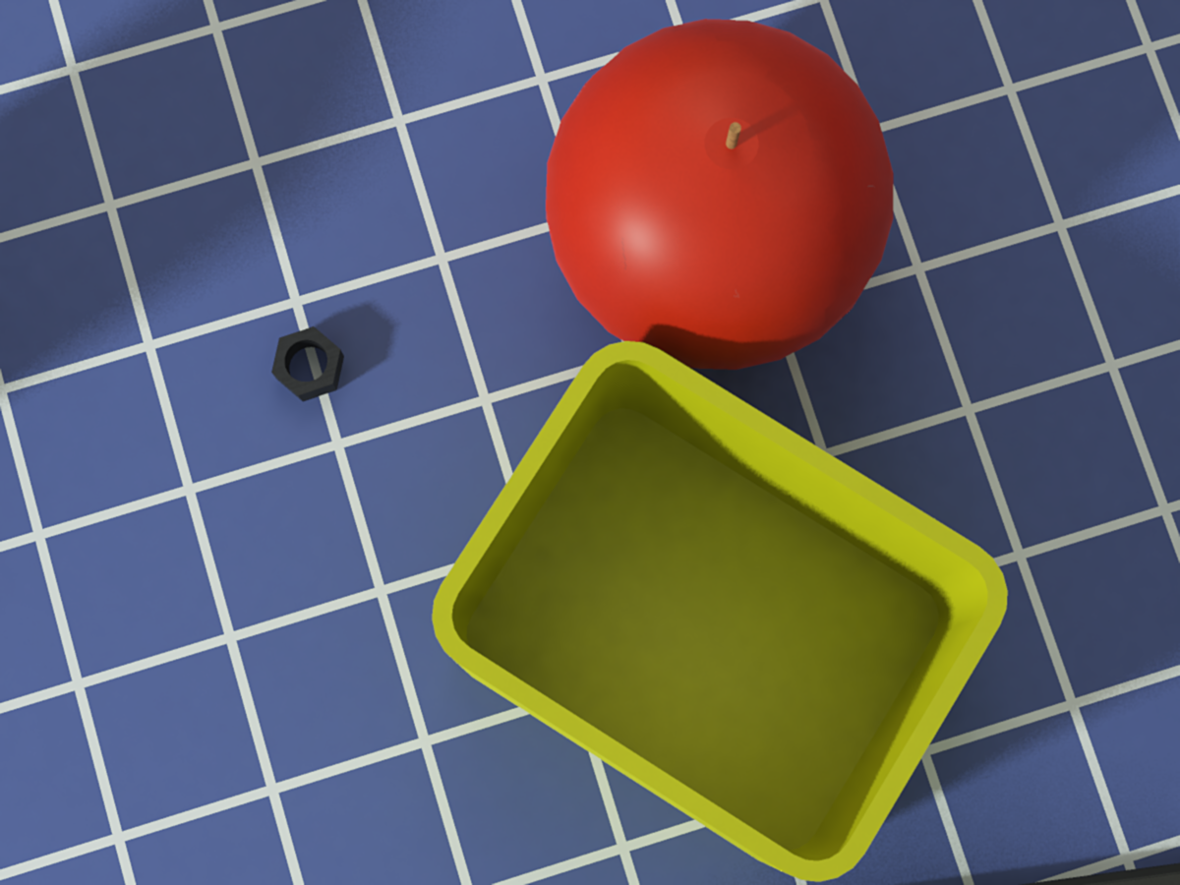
Question: Estimate how far from the lens the bin at pixel <721, 611> is.
[A] 0.07 m
[B] 0.14 m
[C] 0.25 m
[D] 0.47 m
Answer: D

Question: the depth at the nut at pixel <297, 344>?
[A] 0.25 m
[B] 0.48 m
Answer: B

Question: I want to know how far pixel <560, 649> is from the camera.
[A] 0.47 m
[B] 0.67 m
Answer: A

Question: please estimate depth for pixel <764, 373>
[A] 0.49 m
[B] 0.33 m
[C] 0.72 m
[D] 0.22 m
Answer: A

Question: What's the distance to pixel <435, 738> from the camera position?
[A] 0.47 m
[B] 0.95 m
Answer: A

Question: Give the 3D distance separating the nut at pixel <297, 344> and the bin at pixel <721, 611>.
[A] 0.13 m
[B] 0.23 m
Answer: A

Question: Please tell me the depth of pixel <875, 256> as seen from the camera.
[A] 0.92 m
[B] 0.21 m
[C] 0.44 m
[D] 1.94 m
Answer: C

